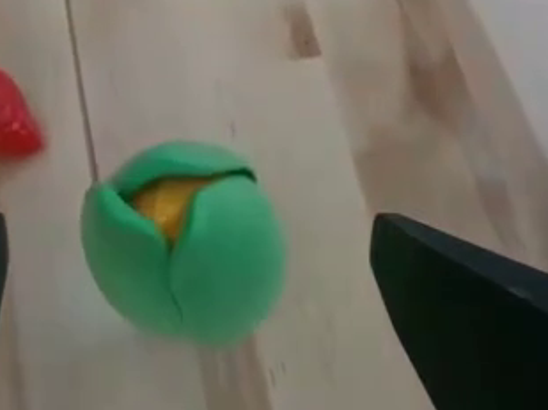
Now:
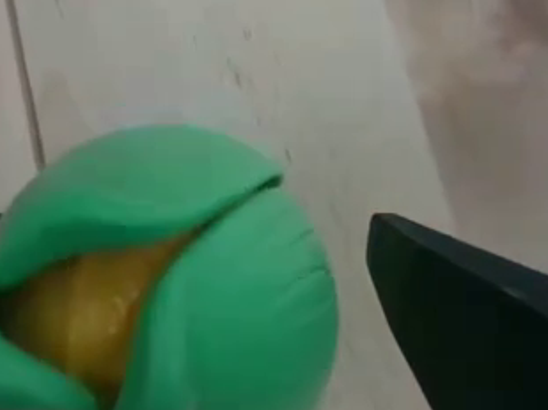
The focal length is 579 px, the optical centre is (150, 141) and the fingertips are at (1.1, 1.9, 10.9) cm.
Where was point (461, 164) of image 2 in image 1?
[379, 192]
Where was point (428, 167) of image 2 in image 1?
[357, 194]
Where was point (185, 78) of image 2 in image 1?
[196, 129]
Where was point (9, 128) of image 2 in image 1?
[74, 159]
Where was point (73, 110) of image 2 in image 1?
[119, 147]
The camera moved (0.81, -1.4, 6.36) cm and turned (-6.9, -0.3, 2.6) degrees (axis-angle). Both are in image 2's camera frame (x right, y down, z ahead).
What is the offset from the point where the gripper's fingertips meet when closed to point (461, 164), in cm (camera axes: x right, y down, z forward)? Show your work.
Same point in image 1: (379, 192)
Lens distortion: small
Corrected for the turn = (379, 192) rotated by (6.9, 0.3, -2.6) degrees = (382, 112)
Parallax in x = 382 - 461 = -79 px
Pixels from centre = 382 - 150 = 232 px
Depth = (focal length * move right - pixels from centre * move ahead) / parallax = (579 * 0.81 - 232 * 6.36) / (-79) = (468.99 - 1475.52) / (-79) = -1006.53 / (-79) = 12.7 cm
Right of the camera = (x - centre x) * depth / focal length = (461 - 150) * 12.7 / 579 = 6.8 cm
Down from the camera = (y - centre y) * depth / focal length = (164 - 141) * 12.7 / 579 = 0.5 cm
Offset = (right, down, depth) - fingertips = (6.8, 0.5, 12.7) - (1.1, 1.9, 10.9) = (5.7, -1.4, 1.8) cm
Between the fingers? no
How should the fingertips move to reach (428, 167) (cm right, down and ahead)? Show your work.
Same point in image 1: (357, 194)
Lens distortion: small
Corrected for the turn = (357, 194) rotated by (6.9, 0.3, -2.6) degrees = (360, 115)
Parallax in x = 360 - 428 = -68 px
Pixels from centre = 360 - 150 = 210 px
Depth = (focal length * move right - pixels from centre * move ahead) / parallax = (579 * 0.81 - 210 * 6.36) / (-68) = (468.99 - 1335.6) / (-68) = -866.61 / (-68) = 12.7 cm
Right of the camera = (x - centre x) * depth / focal length = (428 - 150) * 12.7 / 579 = 6.1 cm
Down from the camera = (y - centre y) * depth / focal length = (167 - 141) * 12.7 / 579 = 0.6 cm
Offset = (right, down, depth) - fingertips = (6.1, 0.6, 12.7) - (1.1, 1.9, 10.9) = (5.0, -1.3, 1.8) cm
Between the fingers? no
